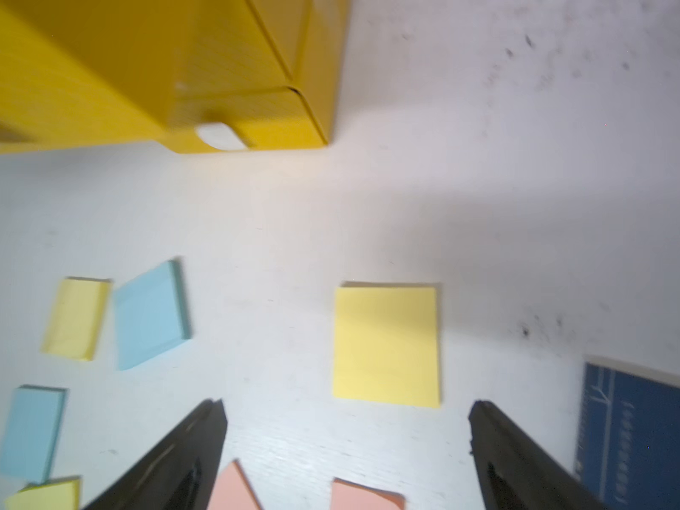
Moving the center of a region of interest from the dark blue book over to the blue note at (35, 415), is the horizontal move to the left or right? left
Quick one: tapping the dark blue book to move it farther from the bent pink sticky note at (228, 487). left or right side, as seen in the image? left
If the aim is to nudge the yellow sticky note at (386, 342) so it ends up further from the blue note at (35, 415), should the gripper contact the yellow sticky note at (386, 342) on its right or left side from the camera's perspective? left
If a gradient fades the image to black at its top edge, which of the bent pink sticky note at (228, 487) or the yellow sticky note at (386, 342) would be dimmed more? the yellow sticky note
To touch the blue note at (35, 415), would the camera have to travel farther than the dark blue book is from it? yes
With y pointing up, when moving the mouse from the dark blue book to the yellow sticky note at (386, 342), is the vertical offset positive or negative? positive
